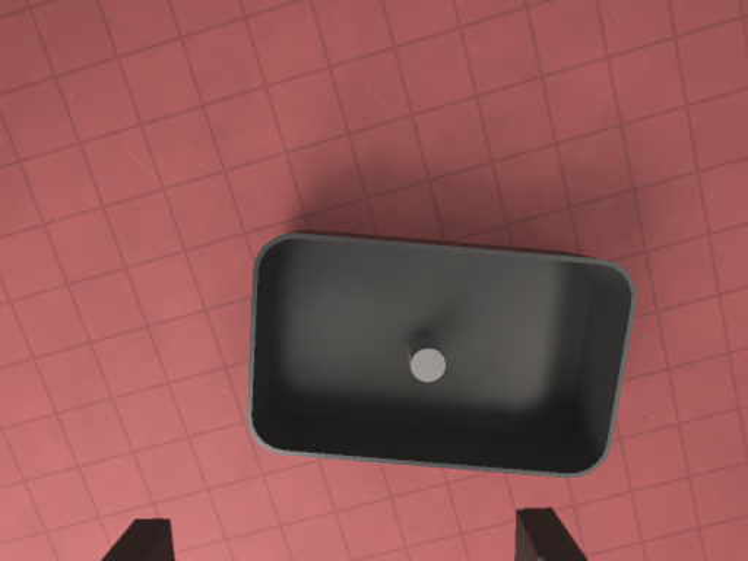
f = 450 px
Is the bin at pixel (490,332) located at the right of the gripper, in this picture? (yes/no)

yes

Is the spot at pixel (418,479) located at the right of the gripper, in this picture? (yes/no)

yes

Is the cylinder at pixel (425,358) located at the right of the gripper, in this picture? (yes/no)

yes

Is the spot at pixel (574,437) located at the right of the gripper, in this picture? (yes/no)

yes

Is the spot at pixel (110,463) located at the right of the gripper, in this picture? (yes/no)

no

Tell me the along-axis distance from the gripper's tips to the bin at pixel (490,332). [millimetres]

~274 mm

